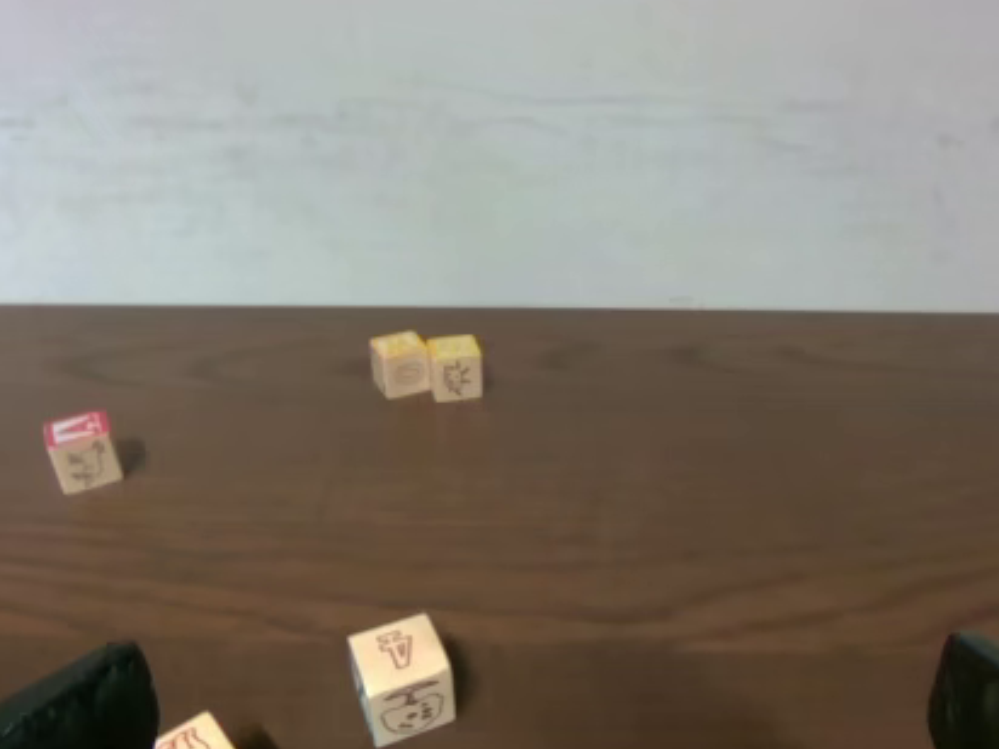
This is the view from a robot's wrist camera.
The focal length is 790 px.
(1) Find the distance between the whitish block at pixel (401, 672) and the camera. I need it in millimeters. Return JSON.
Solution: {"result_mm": 272}
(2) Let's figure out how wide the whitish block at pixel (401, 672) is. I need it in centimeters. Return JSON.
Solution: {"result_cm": 3.2}
